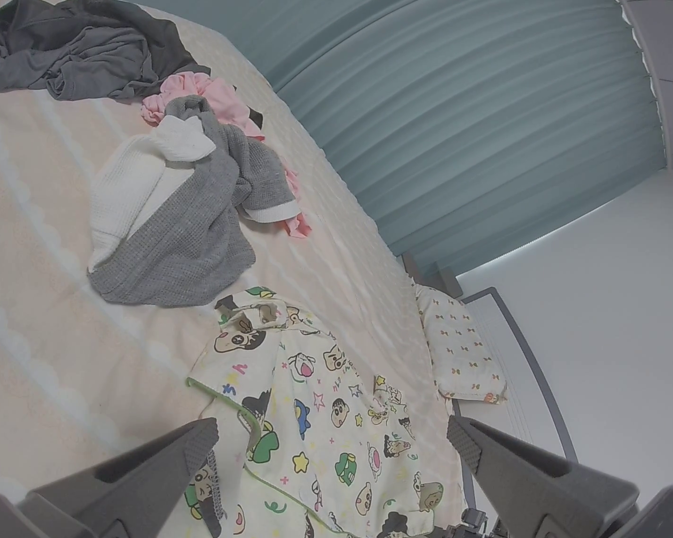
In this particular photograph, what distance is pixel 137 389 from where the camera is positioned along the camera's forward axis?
0.138 m

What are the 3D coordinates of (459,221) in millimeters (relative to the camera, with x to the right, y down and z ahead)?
(814, -328, 1536)

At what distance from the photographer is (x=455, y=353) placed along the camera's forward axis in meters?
0.950

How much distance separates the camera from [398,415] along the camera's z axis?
45.1 centimetres

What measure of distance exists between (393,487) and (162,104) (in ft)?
2.298

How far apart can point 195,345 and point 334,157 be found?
137.9 cm

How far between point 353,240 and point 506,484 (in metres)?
0.776

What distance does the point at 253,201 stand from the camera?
32.8 cm

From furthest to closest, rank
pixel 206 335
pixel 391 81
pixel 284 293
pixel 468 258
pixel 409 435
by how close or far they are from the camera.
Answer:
pixel 468 258 > pixel 391 81 > pixel 409 435 > pixel 284 293 > pixel 206 335

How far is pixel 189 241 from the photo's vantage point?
208mm

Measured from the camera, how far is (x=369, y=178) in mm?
1417

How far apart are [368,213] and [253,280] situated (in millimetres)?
1306

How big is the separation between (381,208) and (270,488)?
4.921 feet

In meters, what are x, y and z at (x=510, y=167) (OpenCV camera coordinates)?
(1.050, -0.644, 1.268)

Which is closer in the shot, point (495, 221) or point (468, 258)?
point (495, 221)

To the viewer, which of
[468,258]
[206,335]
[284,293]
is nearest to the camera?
[206,335]

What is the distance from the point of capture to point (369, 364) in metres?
0.466

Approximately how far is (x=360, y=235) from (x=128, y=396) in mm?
846

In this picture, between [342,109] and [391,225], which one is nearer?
[342,109]

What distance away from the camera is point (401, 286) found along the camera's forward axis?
1.089m

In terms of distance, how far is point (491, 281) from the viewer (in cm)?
146.0

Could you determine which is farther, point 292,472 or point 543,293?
point 543,293

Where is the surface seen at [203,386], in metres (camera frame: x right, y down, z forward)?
(-0.105, 0.090, 0.162)
